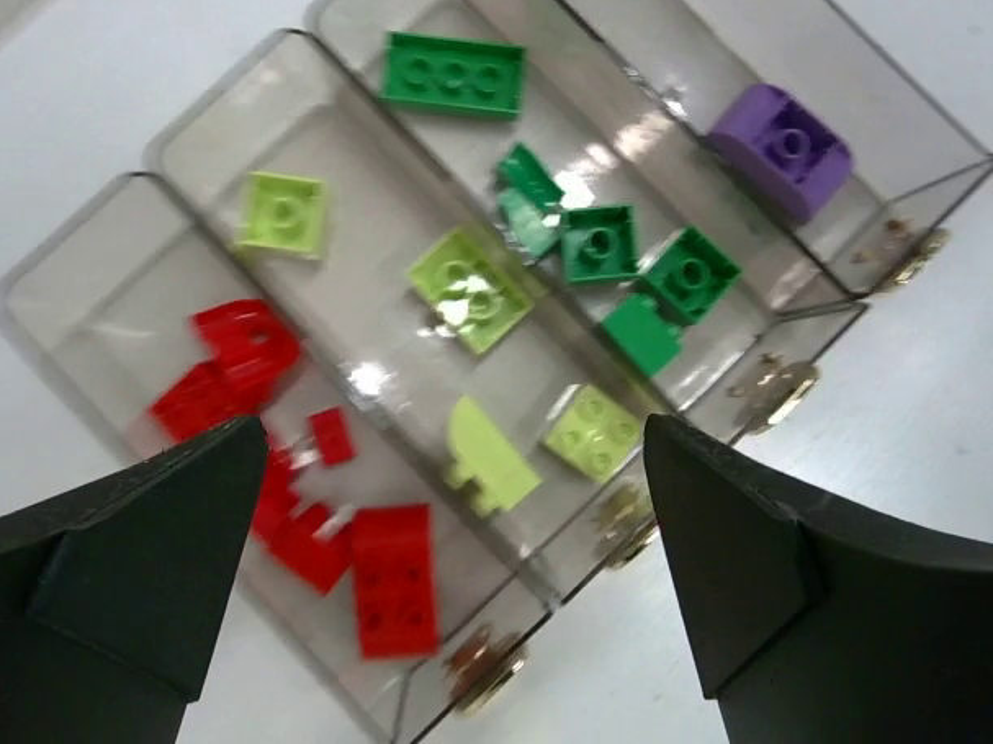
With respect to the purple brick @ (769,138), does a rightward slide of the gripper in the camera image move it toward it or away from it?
toward it
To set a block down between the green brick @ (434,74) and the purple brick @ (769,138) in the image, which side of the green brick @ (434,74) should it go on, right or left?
right
